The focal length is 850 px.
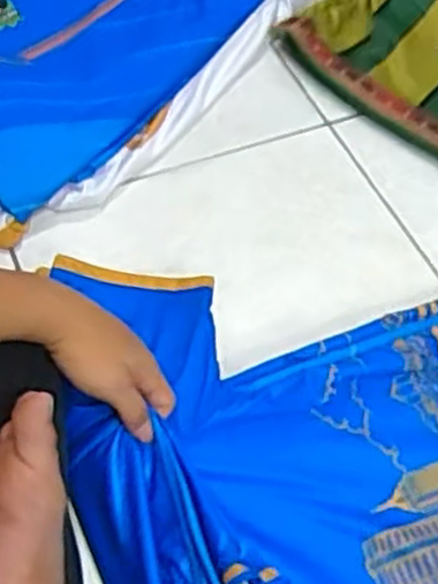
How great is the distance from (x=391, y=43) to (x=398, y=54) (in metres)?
0.023

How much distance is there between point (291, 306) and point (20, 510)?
377mm

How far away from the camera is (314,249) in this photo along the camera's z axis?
0.895m

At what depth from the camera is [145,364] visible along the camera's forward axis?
0.683m

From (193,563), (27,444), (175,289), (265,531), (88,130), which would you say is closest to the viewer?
(27,444)

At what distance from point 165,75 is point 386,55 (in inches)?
11.93

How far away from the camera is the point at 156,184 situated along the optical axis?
3.038ft

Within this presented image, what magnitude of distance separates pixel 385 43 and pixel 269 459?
1.972 feet

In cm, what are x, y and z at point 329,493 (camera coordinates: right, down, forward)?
(9.3, 17.2, 76.6)

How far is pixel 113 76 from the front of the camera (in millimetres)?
964

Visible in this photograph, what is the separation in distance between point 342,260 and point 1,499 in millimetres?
464

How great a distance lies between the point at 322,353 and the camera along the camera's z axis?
2.621 ft

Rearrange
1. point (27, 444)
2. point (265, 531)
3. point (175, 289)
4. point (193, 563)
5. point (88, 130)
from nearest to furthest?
point (27, 444), point (193, 563), point (265, 531), point (175, 289), point (88, 130)

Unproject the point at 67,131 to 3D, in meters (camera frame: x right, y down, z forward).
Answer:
(-0.166, -0.175, 0.903)

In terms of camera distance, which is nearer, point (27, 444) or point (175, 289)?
point (27, 444)

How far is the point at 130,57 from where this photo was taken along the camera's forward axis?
98.3cm

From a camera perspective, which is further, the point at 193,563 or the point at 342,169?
the point at 342,169

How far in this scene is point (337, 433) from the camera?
2.580 feet

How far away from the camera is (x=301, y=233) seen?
908mm

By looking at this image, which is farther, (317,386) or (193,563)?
(317,386)

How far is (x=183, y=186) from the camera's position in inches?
36.58

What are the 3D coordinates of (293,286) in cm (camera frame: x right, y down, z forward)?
(7.3, -0.7, 86.0)

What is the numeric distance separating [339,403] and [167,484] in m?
0.197
